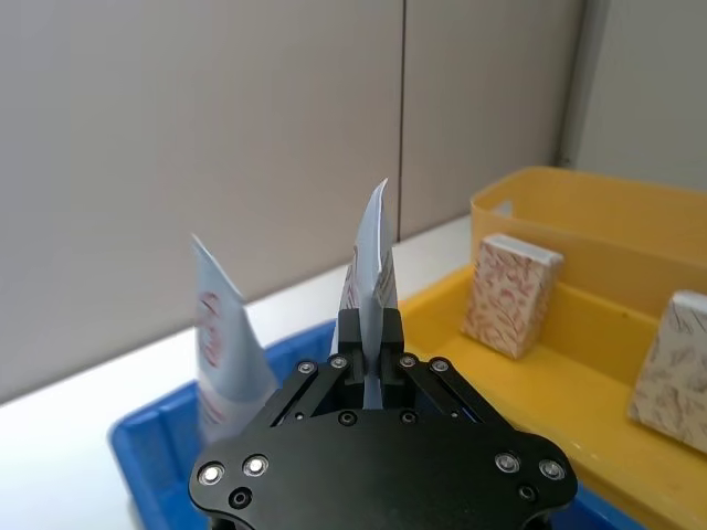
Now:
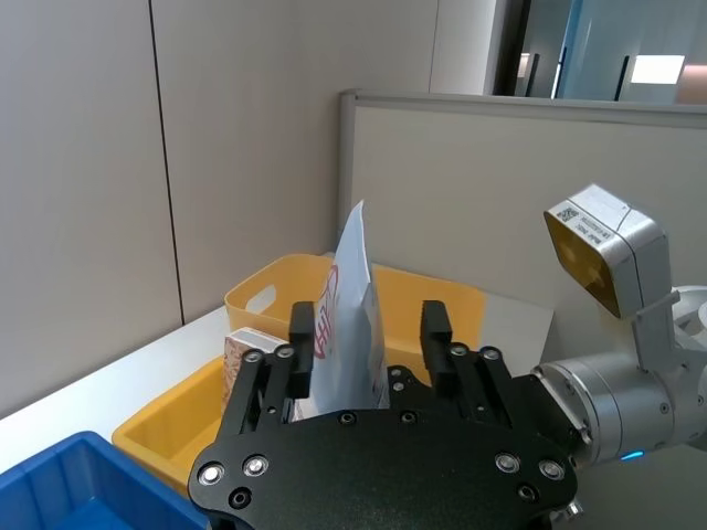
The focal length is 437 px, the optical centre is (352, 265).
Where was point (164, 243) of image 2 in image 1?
[391, 148]
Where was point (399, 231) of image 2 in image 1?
[648, 157]
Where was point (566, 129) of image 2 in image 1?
out of view
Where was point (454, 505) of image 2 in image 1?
on the gripper
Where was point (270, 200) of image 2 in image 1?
[495, 112]
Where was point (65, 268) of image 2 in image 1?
[306, 161]
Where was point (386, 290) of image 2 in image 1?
[662, 214]
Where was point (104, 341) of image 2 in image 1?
[329, 246]
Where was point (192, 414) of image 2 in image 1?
[437, 324]
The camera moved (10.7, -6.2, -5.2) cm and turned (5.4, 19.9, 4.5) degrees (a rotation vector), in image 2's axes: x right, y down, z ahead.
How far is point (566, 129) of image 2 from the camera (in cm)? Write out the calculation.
Same point in image 1: out of view, so can't triangulate
Estimated depth ≈ 68.4 cm
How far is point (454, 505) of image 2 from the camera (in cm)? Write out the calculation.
Same point in image 1: it moves with the camera, so can't triangulate
Estimated depth ≈ 9.8 cm
